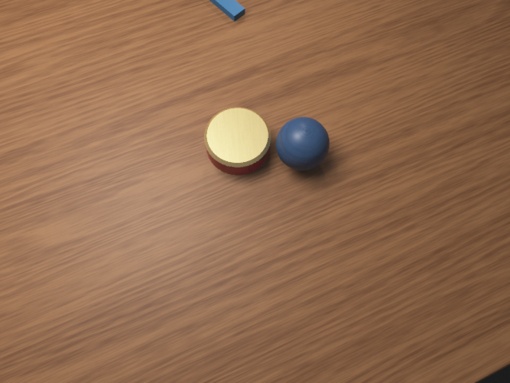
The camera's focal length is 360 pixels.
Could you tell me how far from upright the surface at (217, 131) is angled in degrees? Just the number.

90

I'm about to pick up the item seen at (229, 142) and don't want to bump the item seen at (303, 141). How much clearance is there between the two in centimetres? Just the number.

0.7

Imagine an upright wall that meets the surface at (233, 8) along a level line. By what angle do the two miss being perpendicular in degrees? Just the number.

1

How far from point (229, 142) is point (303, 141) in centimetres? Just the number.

9.2

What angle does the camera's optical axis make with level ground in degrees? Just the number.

71

